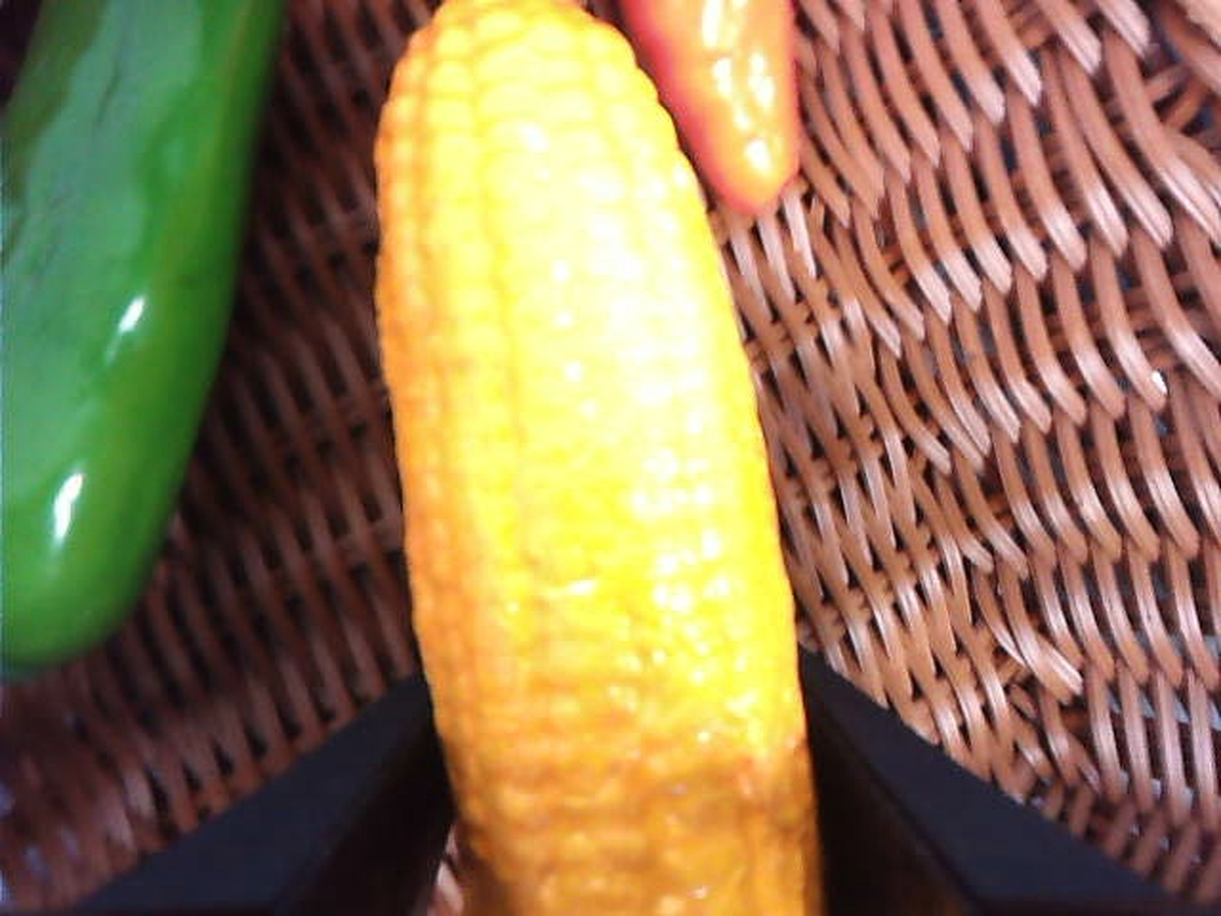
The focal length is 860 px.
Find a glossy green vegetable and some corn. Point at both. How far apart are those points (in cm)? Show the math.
Glossy green vegetable: at (115, 323), depth ≈ 10.2 cm
Corn: at (592, 478), depth ≈ 8.0 cm
Offset in the image plane ≈ 5.9 cm
Depth offset = 10.2 − 8.0 = 2.2 cm
Distance = √(offset in the image plane² + depth offset²) = √(5.9² + 2.2²) = 6.3 cm
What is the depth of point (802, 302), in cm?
14.0
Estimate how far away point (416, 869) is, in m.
0.099
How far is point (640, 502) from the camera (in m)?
0.080
